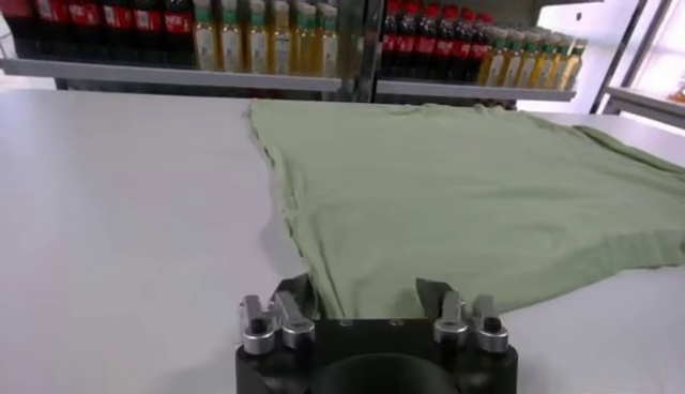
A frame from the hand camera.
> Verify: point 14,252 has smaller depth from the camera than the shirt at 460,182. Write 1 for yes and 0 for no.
1
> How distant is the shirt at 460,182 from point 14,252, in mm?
~403 mm
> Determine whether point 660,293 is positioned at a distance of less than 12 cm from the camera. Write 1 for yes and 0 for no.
0
